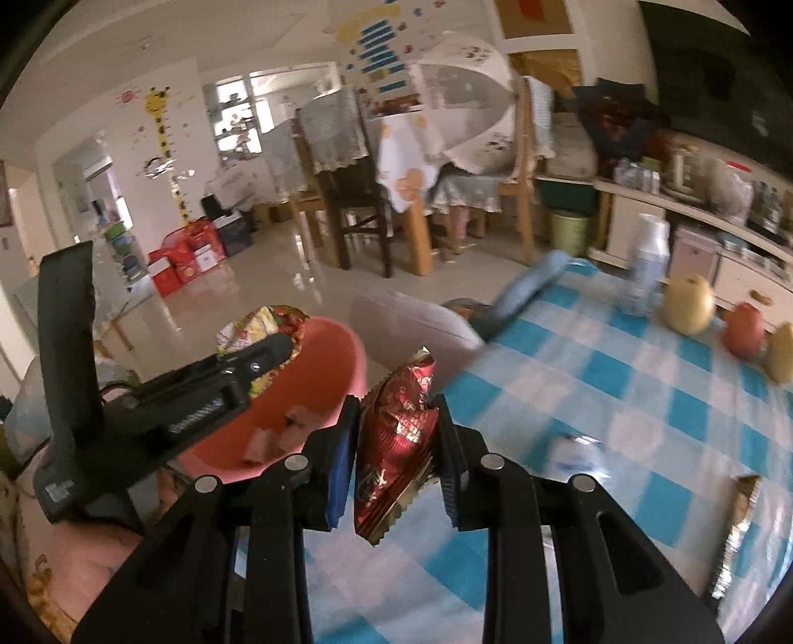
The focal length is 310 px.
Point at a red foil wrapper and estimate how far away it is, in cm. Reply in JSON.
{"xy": [397, 446], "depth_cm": 9.2}
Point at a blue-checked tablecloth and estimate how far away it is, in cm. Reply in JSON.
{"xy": [620, 387], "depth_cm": 24.8}
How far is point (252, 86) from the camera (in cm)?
276.3
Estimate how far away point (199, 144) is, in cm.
219.0
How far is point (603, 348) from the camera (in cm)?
29.5
